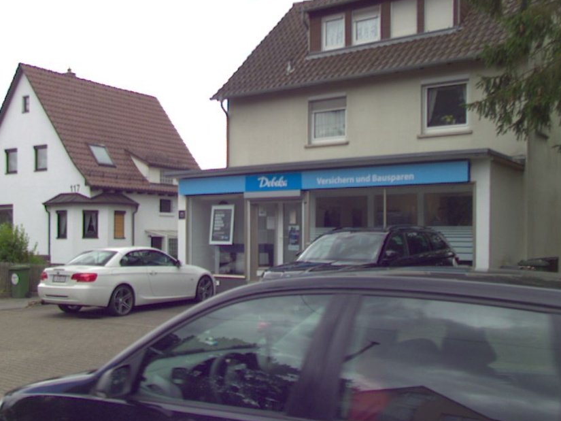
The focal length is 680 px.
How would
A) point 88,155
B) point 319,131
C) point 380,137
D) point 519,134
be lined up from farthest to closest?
point 88,155 → point 319,131 → point 380,137 → point 519,134

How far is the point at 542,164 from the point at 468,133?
203 cm

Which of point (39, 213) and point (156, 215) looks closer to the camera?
point (39, 213)

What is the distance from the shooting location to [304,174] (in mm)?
16113

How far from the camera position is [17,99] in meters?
30.6

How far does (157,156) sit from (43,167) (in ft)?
20.0

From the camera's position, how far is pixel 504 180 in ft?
49.0

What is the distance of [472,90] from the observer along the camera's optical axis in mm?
16828

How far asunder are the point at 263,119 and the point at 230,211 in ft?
11.7

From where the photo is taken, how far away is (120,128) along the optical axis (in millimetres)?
33049

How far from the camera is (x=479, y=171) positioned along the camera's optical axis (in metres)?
14.2

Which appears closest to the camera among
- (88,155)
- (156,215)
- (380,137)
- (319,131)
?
(380,137)

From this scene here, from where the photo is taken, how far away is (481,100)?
16.7m

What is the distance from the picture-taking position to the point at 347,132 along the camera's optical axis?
18.5m

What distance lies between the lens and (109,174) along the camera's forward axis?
1165 inches

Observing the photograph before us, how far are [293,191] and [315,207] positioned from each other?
2.25 feet

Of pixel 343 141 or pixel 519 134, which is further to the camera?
pixel 343 141

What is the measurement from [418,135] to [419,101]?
802 mm

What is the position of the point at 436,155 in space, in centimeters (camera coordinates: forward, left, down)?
(1423, -312, -107)

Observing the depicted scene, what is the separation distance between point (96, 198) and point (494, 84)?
18.7m

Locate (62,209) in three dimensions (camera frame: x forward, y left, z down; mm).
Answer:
(28313, 9353, -55)

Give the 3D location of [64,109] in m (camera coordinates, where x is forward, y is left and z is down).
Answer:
(30.48, 9.96, -4.53)
